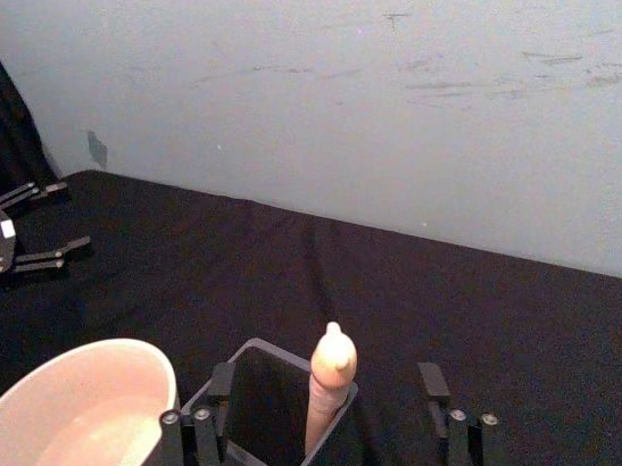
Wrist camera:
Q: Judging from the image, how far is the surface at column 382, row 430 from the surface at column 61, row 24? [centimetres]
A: 70.1 centimetres.
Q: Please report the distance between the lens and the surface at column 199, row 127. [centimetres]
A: 60.2 centimetres.
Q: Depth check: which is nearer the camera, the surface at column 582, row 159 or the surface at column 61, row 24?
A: The surface at column 582, row 159.
